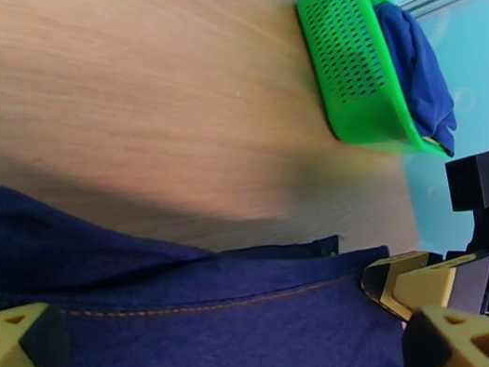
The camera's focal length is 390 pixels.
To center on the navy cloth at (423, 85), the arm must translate right.
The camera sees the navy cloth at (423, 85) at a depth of 15.8 inches.
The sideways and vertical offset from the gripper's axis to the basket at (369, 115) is 5.3 inches to the right and 2.7 inches down.
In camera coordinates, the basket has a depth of 15.4 inches.
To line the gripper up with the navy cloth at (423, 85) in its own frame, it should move 8.1 inches to the right and 1.6 inches down.
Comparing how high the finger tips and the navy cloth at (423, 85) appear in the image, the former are lower.
